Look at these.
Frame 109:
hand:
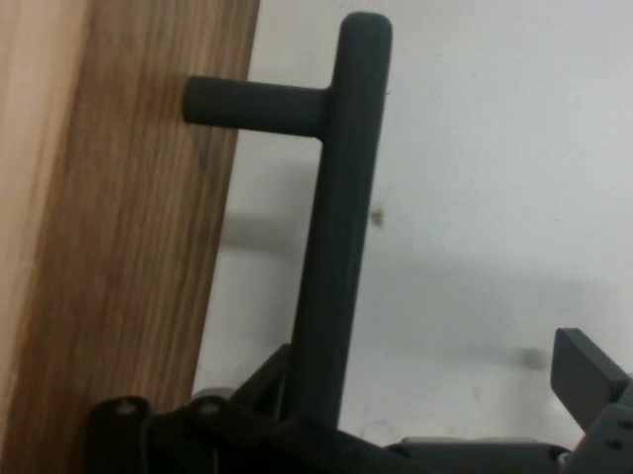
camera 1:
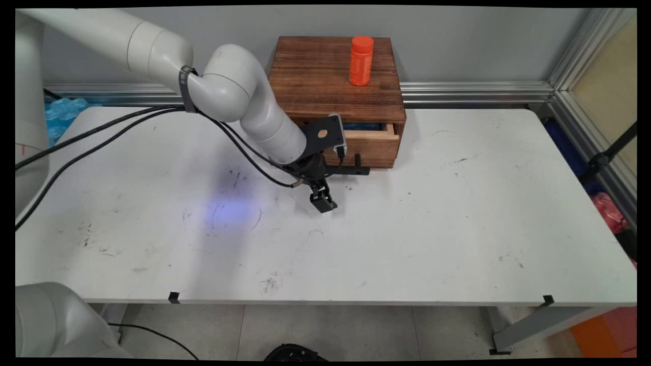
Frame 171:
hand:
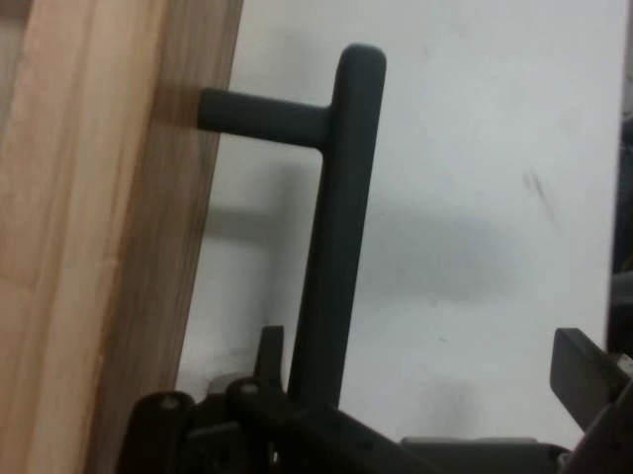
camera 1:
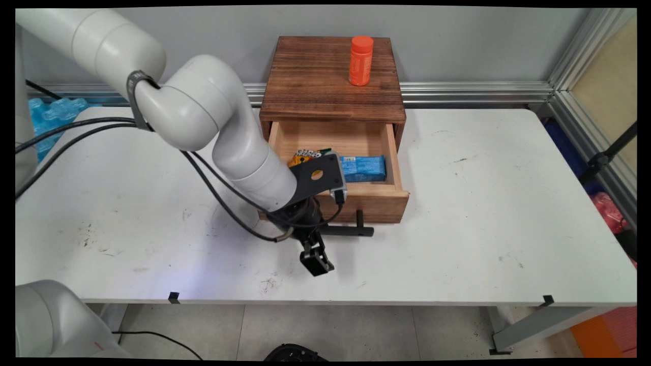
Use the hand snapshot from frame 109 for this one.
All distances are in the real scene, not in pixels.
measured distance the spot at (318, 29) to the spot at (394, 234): 8.8 centimeters.
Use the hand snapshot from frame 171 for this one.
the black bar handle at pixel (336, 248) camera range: 16.3 centimeters.
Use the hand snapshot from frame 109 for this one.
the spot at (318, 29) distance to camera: 23.9 centimeters.
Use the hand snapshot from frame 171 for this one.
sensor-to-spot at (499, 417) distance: 25.0 centimeters.
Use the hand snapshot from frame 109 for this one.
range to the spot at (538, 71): 22.5 centimeters.
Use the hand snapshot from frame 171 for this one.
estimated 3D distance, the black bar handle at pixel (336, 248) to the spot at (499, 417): 13.4 centimeters.
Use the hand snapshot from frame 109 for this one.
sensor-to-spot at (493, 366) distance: 21.3 centimeters.
